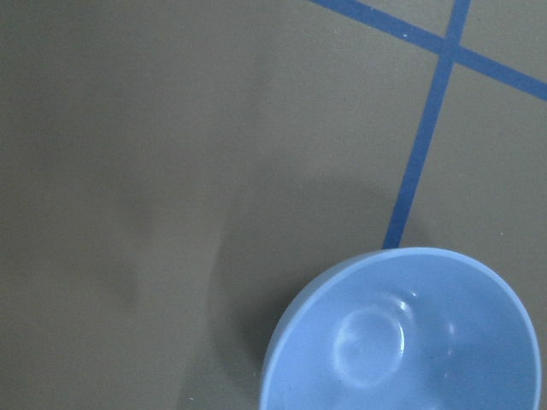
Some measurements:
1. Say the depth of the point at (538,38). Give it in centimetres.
The point at (538,38) sits about 24 centimetres away.
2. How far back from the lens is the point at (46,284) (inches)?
I'd estimate 8 inches.
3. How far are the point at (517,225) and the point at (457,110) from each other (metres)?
Straight line: 0.08 metres.
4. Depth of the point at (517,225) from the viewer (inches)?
Around 10 inches.
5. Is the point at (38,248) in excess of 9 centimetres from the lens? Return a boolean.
True
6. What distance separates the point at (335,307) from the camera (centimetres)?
21 centimetres from the camera.
